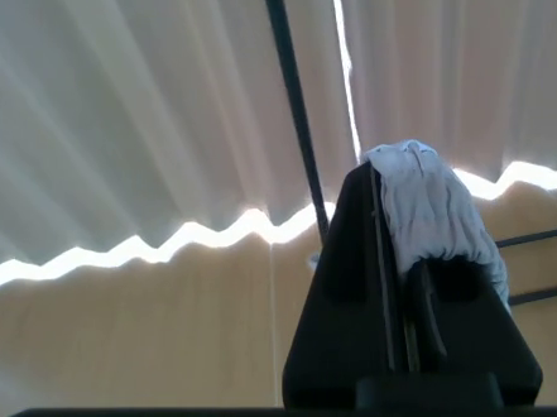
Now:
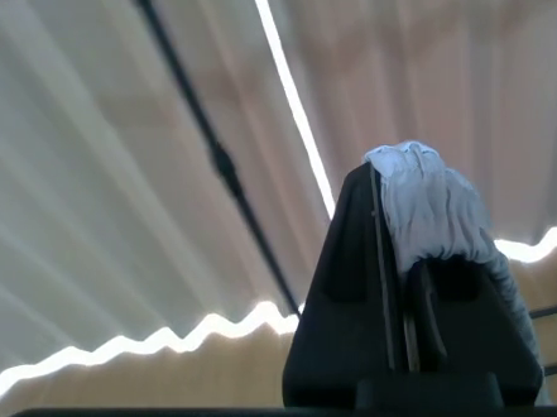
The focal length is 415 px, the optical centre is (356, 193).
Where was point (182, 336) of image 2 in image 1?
[155, 246]
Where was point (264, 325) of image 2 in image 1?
[252, 234]
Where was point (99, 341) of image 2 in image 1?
[52, 253]
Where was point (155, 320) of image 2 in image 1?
[128, 229]
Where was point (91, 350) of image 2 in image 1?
[41, 263]
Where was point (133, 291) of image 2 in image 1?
[97, 186]
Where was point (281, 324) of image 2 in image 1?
[272, 233]
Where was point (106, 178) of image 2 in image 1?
[67, 20]
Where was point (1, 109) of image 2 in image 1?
out of view
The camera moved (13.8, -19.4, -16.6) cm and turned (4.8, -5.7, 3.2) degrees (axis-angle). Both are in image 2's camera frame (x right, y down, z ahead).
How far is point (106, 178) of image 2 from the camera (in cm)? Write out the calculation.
Same point in image 1: (67, 20)
Lens distortion: small
Without the rotation = (67, 20) rotated by (-4.8, 5.7, -3.2) degrees = (124, 82)
Disparity in y = 82 - 178 = -96 px
Pixels from centre = 82 - 193 = -111 px
Depth = (focal length * move down - pixels from centre * move ahead) / disparity = (415 * (-19.4) - (-111) * (-16.6)) / (-96) = (-8051 - 1842.6) / (-96) = -9893.6 / (-96) = 103.1 cm
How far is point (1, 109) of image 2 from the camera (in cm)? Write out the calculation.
Same point in image 1: out of view, so can't triangulate
Depth by eye ~ 86.6 cm
